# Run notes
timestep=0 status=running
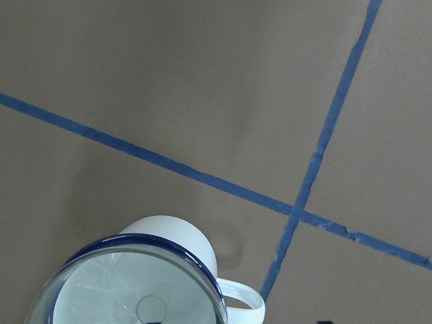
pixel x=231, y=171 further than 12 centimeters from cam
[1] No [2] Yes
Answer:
[2] Yes
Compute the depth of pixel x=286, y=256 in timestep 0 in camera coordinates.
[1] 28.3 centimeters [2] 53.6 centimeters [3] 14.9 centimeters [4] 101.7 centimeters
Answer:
[1] 28.3 centimeters
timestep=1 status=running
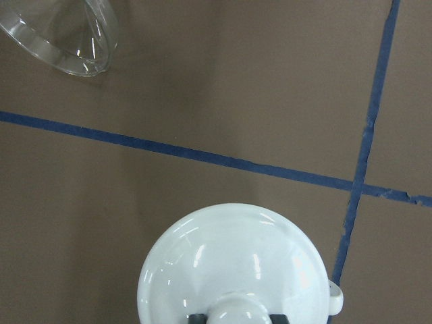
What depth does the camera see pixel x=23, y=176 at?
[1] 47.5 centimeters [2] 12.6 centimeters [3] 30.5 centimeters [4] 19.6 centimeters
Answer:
[3] 30.5 centimeters
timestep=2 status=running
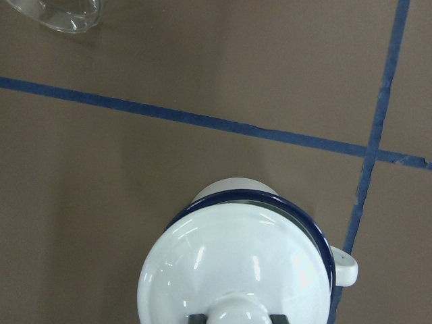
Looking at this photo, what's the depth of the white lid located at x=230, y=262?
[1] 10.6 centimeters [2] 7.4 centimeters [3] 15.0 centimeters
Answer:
[3] 15.0 centimeters
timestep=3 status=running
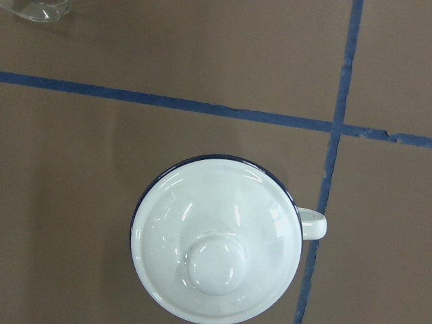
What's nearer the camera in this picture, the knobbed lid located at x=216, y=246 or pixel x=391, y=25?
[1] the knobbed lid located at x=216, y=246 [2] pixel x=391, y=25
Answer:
[1] the knobbed lid located at x=216, y=246
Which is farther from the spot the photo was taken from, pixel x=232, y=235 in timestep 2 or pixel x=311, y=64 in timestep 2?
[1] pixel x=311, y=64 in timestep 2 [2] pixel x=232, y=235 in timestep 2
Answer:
[1] pixel x=311, y=64 in timestep 2
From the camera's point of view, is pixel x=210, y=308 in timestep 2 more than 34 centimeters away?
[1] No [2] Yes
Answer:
[1] No
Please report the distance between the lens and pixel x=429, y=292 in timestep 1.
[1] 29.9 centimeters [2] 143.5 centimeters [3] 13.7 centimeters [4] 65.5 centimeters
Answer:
[1] 29.9 centimeters
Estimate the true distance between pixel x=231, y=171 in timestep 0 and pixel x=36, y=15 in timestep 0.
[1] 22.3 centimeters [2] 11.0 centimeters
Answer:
[1] 22.3 centimeters
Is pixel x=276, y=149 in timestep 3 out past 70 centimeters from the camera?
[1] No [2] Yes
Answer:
[1] No
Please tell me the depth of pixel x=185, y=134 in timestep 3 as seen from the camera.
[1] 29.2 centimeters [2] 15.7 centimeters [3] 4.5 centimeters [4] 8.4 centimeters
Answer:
[1] 29.2 centimeters
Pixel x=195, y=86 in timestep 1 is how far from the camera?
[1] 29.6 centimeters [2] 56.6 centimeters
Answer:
[1] 29.6 centimeters
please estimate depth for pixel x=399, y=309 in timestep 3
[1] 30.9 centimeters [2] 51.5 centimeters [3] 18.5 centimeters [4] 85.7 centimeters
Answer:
[1] 30.9 centimeters
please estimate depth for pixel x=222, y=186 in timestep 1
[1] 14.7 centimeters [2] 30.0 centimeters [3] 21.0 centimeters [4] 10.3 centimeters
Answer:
[2] 30.0 centimeters
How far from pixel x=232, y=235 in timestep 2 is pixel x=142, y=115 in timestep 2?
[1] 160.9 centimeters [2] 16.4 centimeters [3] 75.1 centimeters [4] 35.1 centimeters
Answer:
[2] 16.4 centimeters
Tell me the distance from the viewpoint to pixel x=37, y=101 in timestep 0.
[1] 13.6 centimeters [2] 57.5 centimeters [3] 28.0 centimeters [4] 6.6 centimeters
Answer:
[3] 28.0 centimeters
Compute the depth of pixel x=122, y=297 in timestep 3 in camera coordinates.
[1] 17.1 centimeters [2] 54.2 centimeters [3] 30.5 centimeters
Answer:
[3] 30.5 centimeters
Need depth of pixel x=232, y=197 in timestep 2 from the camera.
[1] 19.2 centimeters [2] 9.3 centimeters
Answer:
[1] 19.2 centimeters
